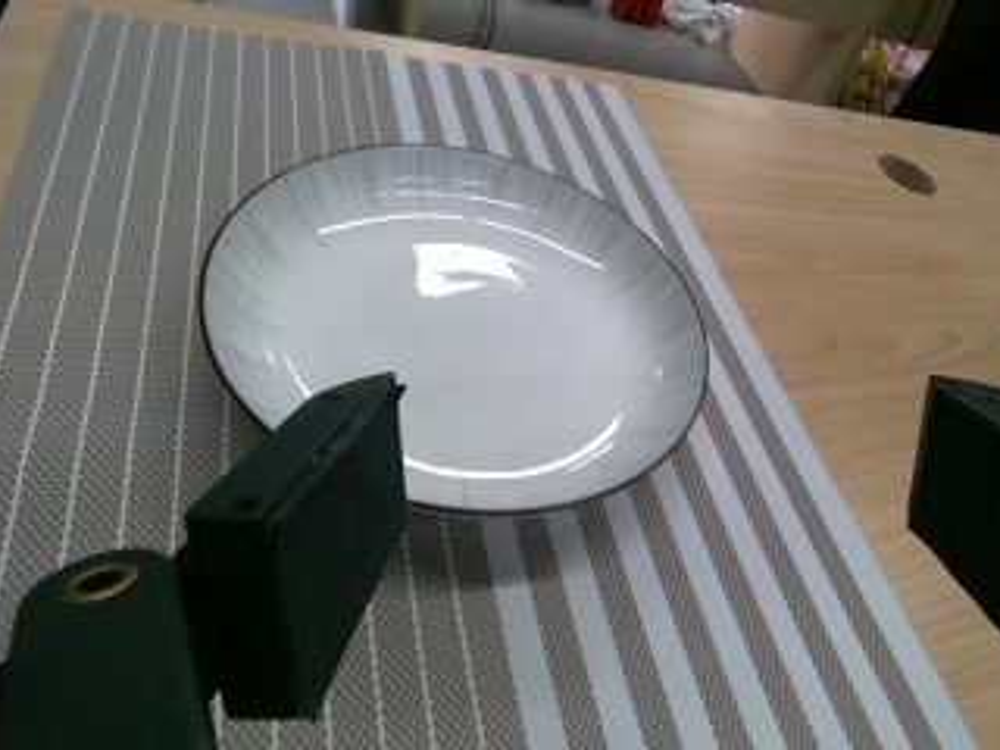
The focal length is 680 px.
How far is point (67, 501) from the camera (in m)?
0.190
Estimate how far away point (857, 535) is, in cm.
27.1
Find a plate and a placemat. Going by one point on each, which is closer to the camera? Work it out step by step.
Plate: at (426, 264), depth ≈ 28.7 cm
Placemat: at (670, 617), depth ≈ 22.4 cm
Depths: 22.4 < 28.7
Closer to the camera: placemat
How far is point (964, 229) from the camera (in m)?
0.477
